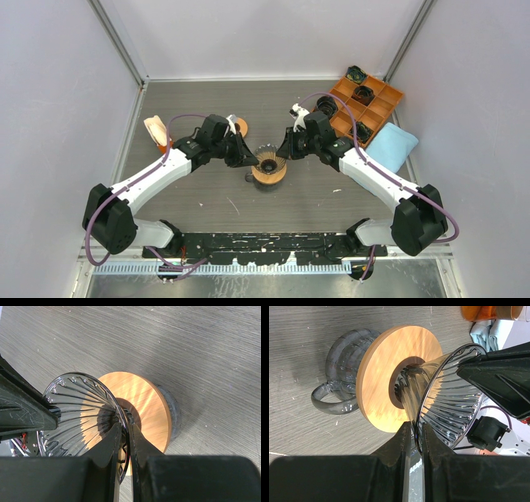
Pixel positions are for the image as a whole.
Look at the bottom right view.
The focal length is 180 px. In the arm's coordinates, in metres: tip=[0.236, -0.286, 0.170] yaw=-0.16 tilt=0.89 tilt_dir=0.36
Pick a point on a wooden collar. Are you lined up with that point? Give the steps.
Wooden collar: pixel (379, 375)
Where the gripper would land, going straight down: (381, 408)
Offset right in the image ~ 0.000 m
Offset up in the image ~ 0.034 m
Image right, in the arm's axes = (cos(yaw), sin(yaw)) = (cos(-0.16), sin(-0.16)) = (0.987, -0.159)
Image up, in the arm's axes = (-sin(yaw), cos(yaw)) = (0.159, 0.987)
Move = offset right * image right + offset up * image up = 0.000 * (0.987, -0.159) + 0.034 * (0.159, 0.987) = (0.005, 0.034) m
Target = tip + move = (0.236, -0.286) + (0.005, 0.034) = (0.241, -0.252) m
Distance to move = sqrt(0.005**2 + 0.034**2) = 0.034 m
Lined up (within 0.02 m)? 0.034 >= 0.02, so no
